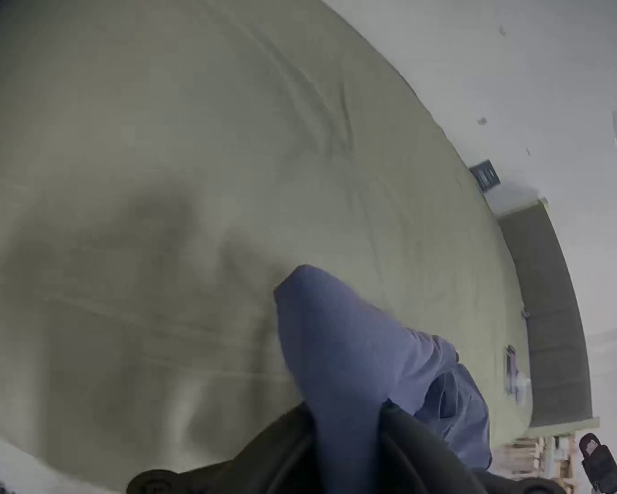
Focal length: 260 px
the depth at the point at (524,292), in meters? 0.867 meters
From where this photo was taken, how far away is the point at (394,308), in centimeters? 26.9 centimeters
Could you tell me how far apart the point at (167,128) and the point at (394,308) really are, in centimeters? 27.9 centimeters
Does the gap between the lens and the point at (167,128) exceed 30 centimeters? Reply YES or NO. NO
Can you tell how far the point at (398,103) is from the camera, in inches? 23.3 inches
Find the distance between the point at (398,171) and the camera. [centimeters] 40.5 centimeters
